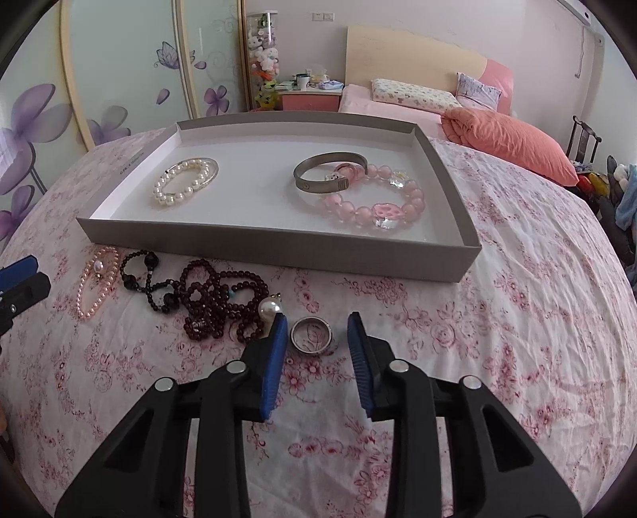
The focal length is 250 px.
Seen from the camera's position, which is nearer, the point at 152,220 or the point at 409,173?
the point at 152,220

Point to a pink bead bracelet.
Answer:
(374, 199)

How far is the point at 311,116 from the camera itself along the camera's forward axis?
25.9 centimetres

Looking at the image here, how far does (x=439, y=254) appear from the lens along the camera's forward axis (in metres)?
0.123

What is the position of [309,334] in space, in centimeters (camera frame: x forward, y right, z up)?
(12.4, -0.4, -4.0)

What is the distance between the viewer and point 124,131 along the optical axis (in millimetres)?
763

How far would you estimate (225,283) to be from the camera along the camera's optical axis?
142mm

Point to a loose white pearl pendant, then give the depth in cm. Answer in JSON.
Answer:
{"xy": [270, 308], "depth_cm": 12.7}

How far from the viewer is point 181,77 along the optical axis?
99.4 cm

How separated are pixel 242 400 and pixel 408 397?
0.162ft

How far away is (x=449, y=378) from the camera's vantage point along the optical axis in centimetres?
10.6

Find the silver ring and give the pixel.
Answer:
(311, 336)

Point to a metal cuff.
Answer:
(328, 175)

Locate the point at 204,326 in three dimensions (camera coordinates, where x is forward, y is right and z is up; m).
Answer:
(0.122, -0.063, -0.037)

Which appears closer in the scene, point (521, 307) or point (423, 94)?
point (521, 307)

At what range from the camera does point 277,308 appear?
12.8cm

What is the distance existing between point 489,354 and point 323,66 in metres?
2.198

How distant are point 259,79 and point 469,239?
2148 mm

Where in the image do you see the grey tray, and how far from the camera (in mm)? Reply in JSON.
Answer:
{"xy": [278, 245], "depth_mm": 133}

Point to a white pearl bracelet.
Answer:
(184, 181)

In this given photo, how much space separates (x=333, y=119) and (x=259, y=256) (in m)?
0.208

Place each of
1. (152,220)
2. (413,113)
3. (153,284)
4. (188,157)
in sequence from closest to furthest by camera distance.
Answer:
(153,284) → (152,220) → (188,157) → (413,113)

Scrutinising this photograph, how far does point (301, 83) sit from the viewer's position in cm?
152.6
